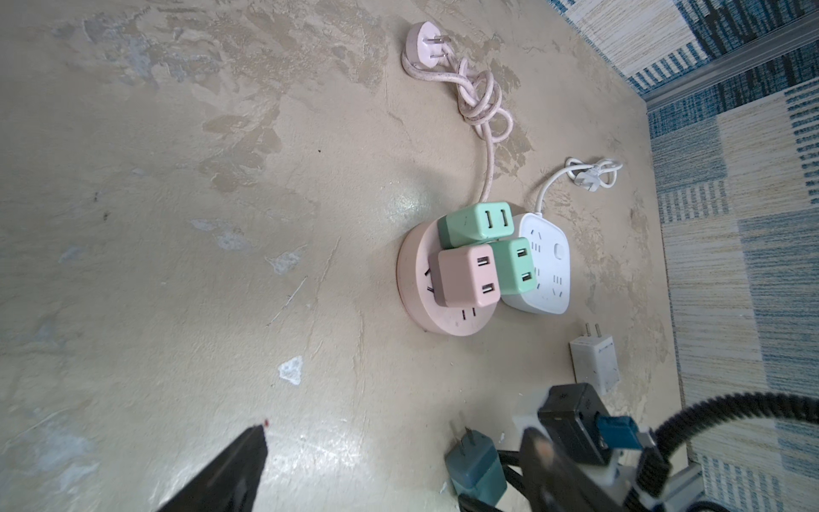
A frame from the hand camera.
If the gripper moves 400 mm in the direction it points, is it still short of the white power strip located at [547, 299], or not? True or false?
false
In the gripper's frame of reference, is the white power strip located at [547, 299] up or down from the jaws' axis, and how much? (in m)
down 0.099 m
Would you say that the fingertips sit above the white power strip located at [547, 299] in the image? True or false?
false
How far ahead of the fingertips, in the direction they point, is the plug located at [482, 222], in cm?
13.1 cm
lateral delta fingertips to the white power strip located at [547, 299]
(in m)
right 0.171 m
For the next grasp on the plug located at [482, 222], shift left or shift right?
right
